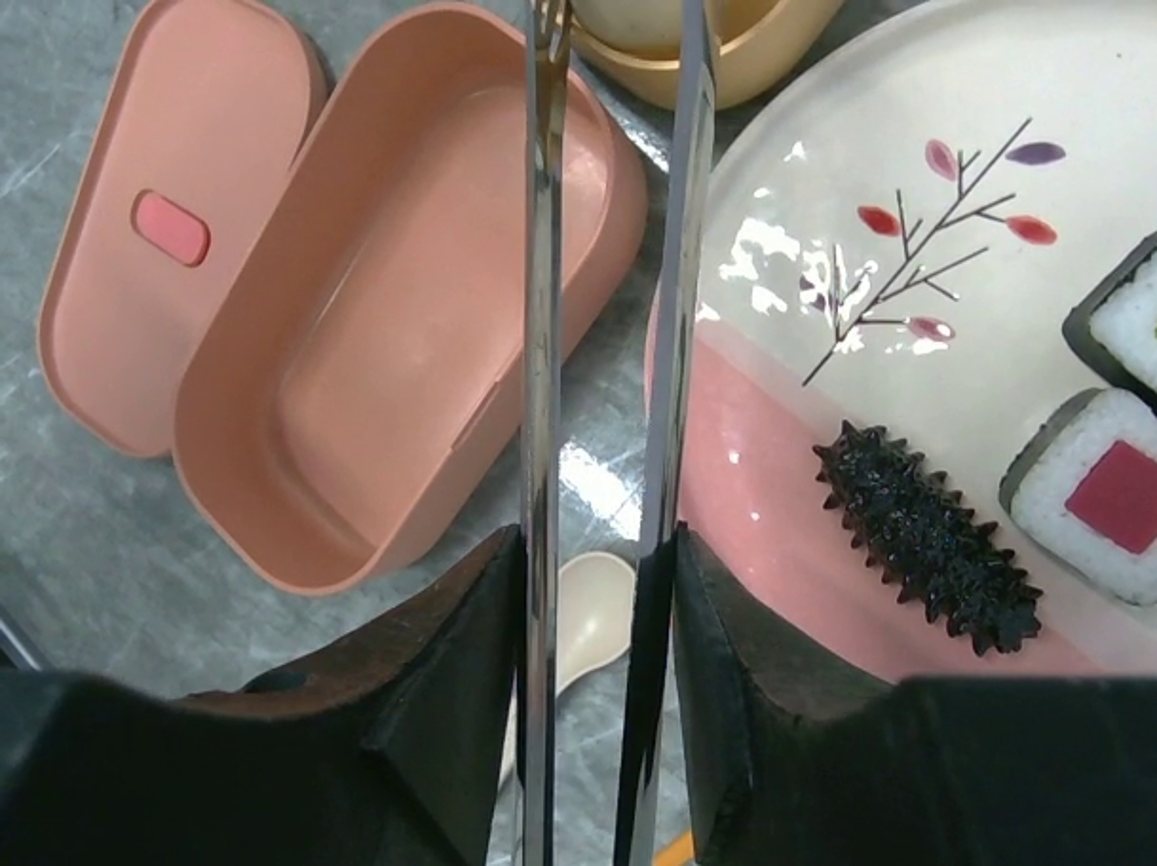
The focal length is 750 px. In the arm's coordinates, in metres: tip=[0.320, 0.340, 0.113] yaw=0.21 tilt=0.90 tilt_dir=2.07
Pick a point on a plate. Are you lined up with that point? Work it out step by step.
Plate: at (1036, 131)
Spot straight below the gripper: (707, 502)
Gap right in the image ≈ 0.091 m
Gap up in the image ≈ 0.103 m
Image right, in the arm's axes = (cos(yaw), sin(yaw)) = (cos(0.21), sin(0.21)) = (0.978, 0.208)
Image up, in the arm's axes = (-sin(yaw), cos(yaw)) = (-0.208, 0.978)
Move = gap right × image right + gap up × image up = 0.091 × (0.978, 0.208) + 0.103 × (-0.208, 0.978) = (0.068, 0.120) m
Goal = tip + move = (0.320, 0.340) + (0.068, 0.120) = (0.388, 0.460) m
Distance to move = √(0.068² + 0.120²) = 0.138 m
Lined up (within 0.02 m)? 0.138 ≥ 0.02, so no
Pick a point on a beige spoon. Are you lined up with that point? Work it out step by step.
Beige spoon: at (597, 580)
Spot straight below the gripper: (707, 502)
Gap right in the image ≈ -0.036 m
Gap up in the image ≈ -0.026 m
Image right, in the arm's axes = (cos(yaw), sin(yaw)) = (cos(0.21), sin(0.21)) = (0.978, 0.208)
Image up, in the arm's axes = (-sin(yaw), cos(yaw)) = (-0.208, 0.978)
Move = gap right × image right + gap up × image up = -0.036 × (0.978, 0.208) + (-0.026) × (-0.208, 0.978) = (-0.030, -0.033) m
Goal = tip + move = (0.320, 0.340) + (-0.030, -0.033) = (0.290, 0.307) m
Distance to move = √((-0.030)² + (-0.033)²) = 0.045 m
Lined up (within 0.02 m)? 0.045 ≥ 0.02, so no
